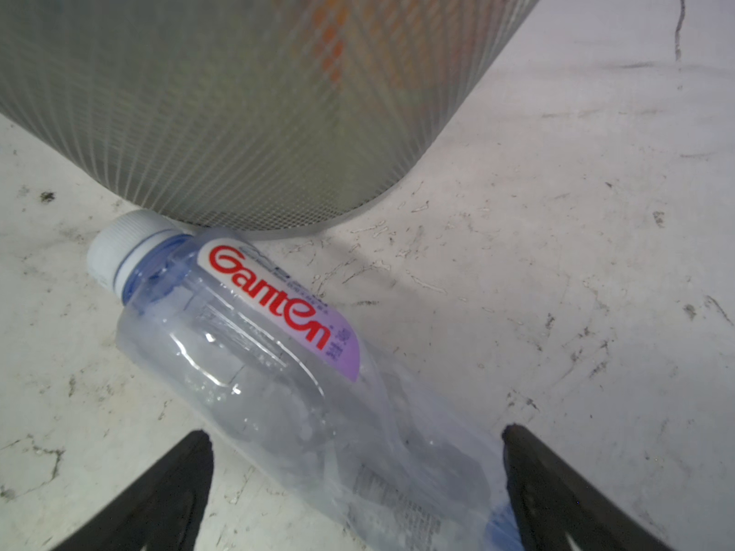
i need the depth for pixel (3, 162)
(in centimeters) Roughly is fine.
14 cm

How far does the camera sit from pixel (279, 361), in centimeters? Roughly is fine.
10 cm

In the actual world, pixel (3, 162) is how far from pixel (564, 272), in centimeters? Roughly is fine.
29 cm

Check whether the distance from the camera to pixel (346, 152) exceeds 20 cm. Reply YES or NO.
NO

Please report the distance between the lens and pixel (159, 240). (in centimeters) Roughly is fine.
10 cm

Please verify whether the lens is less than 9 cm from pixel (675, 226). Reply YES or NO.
NO

